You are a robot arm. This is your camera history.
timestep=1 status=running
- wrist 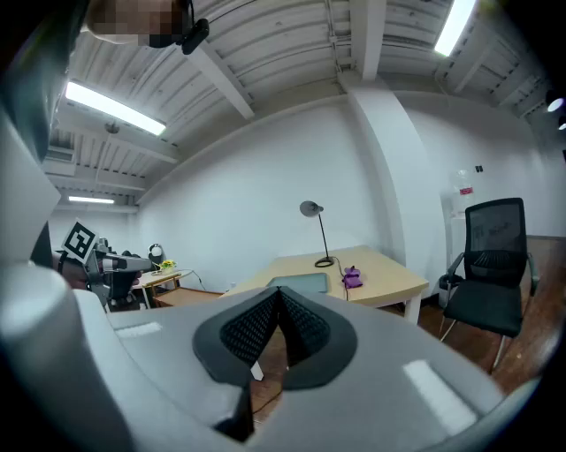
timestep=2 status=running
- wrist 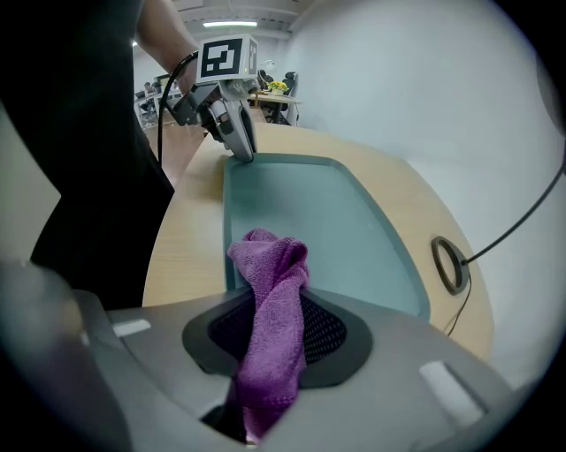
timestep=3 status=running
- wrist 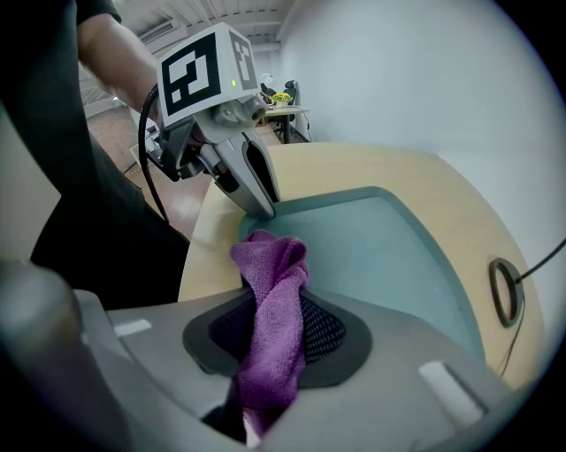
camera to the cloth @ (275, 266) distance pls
Depth: 0.1 meters.
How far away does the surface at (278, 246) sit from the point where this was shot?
I'd say 0.1 meters.
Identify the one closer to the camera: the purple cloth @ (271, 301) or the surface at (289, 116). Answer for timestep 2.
The purple cloth @ (271, 301) is nearer the lens.
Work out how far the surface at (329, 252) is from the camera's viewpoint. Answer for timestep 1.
Depth: 1.2 meters.
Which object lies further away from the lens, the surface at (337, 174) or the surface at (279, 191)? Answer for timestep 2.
I think the surface at (337, 174).
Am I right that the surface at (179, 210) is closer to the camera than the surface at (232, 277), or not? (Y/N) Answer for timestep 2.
N.
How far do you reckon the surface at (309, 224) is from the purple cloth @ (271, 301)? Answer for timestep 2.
My estimate is 0.1 meters.
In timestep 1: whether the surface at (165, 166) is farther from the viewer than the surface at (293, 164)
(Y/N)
Y.
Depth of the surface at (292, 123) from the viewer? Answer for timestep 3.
It's roughly 2.9 meters from the lens.
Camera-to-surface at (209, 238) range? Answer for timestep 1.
1.8 meters, roughly.
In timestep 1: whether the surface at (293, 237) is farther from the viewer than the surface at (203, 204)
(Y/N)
N.
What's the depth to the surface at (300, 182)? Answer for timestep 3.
Close to 0.2 meters.
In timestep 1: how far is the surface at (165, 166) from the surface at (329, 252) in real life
About 3.4 meters, straight-line.
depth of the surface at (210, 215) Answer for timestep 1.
Approximately 1.7 meters.
